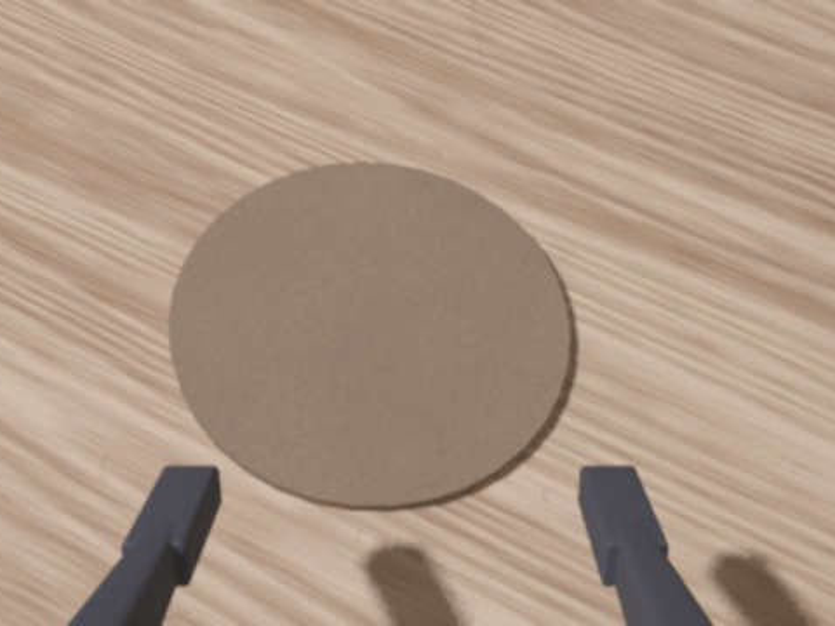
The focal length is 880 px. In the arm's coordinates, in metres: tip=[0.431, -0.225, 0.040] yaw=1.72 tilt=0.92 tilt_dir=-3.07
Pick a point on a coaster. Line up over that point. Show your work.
Coaster: pixel (369, 336)
Spot straight below the gripper: (381, 566)
Gap right in the image ≈ -0.005 m
Gap up in the image ≈ 0.054 m
Image right, in the arm's axes = (cos(yaw), sin(yaw)) = (cos(1.72), sin(1.72)) = (-0.149, 0.989)
Image up, in the arm's axes = (-sin(yaw), cos(yaw)) = (-0.989, -0.149)
Move = gap right · image right + gap up · image up = -0.005 · (-0.149, 0.989) + 0.054 · (-0.989, -0.149) = (-0.053, -0.013) m
Goal = tip + move = (0.431, -0.225) + (-0.053, -0.013) = (0.378, -0.238) m
Length of the move = √((-0.053)² + (-0.013)²) = 0.055 m
Lined up before moving (within 0.02 m)? 0.055 ≥ 0.02, so no
